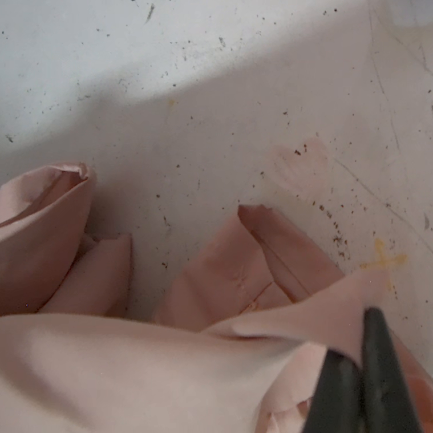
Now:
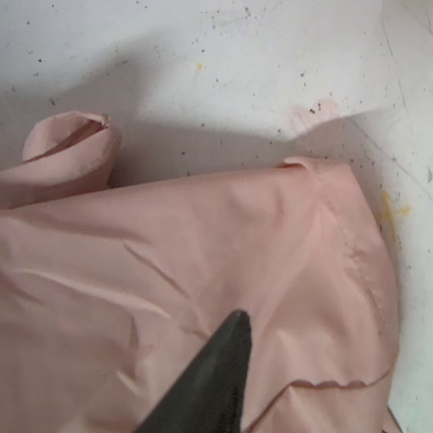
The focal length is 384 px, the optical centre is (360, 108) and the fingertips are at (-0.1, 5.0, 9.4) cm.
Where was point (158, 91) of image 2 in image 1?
[127, 129]
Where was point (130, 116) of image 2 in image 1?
[98, 155]
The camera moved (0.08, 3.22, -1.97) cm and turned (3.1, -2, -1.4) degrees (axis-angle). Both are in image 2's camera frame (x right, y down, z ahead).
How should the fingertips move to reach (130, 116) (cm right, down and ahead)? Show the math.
In image 1: (98, 155)
Lens distortion: small
Corrected for the turn = (98, 155) rotated by (-3.1, 2, 1.4) degrees = (114, 169)
Disparity in y = 169 - 116 = 53 px
Pixels from centre = 169 - 108 = 61 px
Depth = (focal length * move down - pixels from centre * move ahead) / disparity = (384 * 3.22 - 61 * (-1.97)) / 53 = (1236.48 - (-120.17)) / 53 = 1356.65 / 53 = 25.6 cm
Right of the camera = (x - centre x) * depth / focal length = (130 - 360) * 25.6 / 384 = -15.3 cm
Down from the camera = (y - centre y) * depth / focal length = (116 - 108) * 25.6 / 384 = 0.5 cm
Offset = (right, down, depth) - fingertips = (-15.3, 0.5, 25.6) - (-0.1, 5.0, 9.4) = (-15.2, -4.5, 16.2) cm
Between the fingers? no
